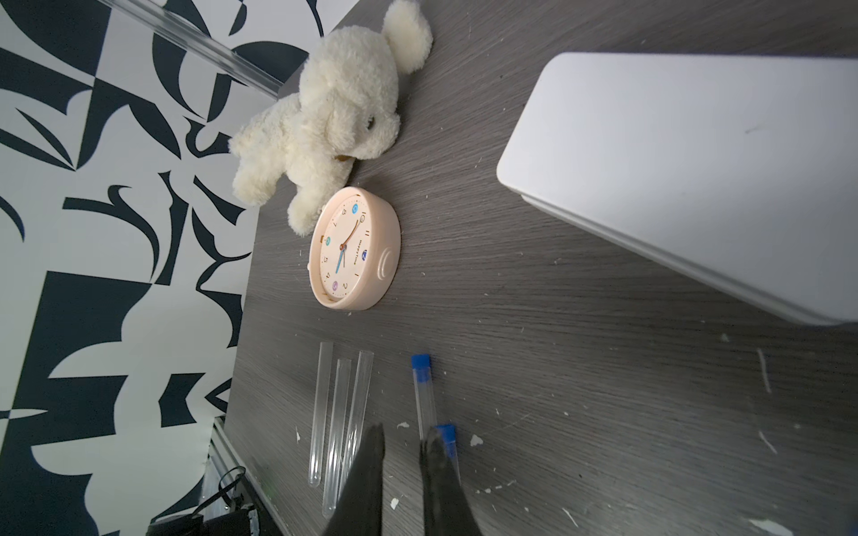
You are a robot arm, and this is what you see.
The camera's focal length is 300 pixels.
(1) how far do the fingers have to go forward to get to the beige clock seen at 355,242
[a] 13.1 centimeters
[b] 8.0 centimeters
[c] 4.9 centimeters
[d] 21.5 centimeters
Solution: [d] 21.5 centimeters
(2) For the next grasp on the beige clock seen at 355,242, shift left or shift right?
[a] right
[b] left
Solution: [b] left
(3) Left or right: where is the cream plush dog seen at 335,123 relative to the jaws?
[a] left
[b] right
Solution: [a] left
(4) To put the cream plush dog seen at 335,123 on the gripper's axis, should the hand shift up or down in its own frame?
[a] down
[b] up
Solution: [b] up
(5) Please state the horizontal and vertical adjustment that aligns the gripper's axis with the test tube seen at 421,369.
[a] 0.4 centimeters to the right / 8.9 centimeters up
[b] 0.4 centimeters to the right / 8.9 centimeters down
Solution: [b] 0.4 centimeters to the right / 8.9 centimeters down
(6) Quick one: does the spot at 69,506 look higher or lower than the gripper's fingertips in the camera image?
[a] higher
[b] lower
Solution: [b] lower
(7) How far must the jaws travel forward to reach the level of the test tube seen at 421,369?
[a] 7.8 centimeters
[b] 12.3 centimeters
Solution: [b] 12.3 centimeters
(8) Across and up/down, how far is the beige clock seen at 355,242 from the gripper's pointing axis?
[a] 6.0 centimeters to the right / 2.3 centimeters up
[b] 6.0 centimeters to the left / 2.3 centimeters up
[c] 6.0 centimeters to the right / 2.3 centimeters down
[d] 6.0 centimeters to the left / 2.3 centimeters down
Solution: [d] 6.0 centimeters to the left / 2.3 centimeters down
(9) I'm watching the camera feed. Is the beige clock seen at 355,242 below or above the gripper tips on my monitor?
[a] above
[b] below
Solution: [a] above
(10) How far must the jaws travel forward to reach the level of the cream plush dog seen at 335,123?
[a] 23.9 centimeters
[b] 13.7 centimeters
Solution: [a] 23.9 centimeters
